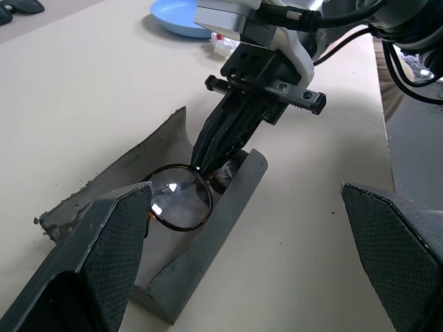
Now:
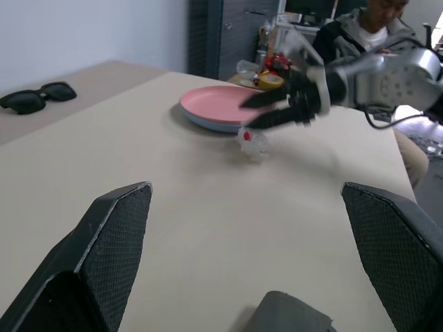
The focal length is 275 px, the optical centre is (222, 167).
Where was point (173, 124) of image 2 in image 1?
[147, 32]
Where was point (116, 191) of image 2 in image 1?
on the gripper
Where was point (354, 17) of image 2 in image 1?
out of view
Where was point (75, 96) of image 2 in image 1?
[43, 9]
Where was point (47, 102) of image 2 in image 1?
[14, 16]
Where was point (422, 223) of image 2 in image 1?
on the gripper
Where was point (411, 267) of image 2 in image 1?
on the gripper
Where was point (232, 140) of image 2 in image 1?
[205, 44]
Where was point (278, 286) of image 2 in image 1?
hidden
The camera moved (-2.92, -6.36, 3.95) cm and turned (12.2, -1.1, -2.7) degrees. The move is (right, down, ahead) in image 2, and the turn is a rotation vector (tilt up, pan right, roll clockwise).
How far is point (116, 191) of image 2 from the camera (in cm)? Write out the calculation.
In image 1: it moves with the camera, so can't triangulate
Depth by eye ≈ 8.4 cm
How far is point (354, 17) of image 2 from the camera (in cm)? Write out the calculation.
In image 1: out of view, so can't triangulate
Depth by eye ≈ 110.3 cm
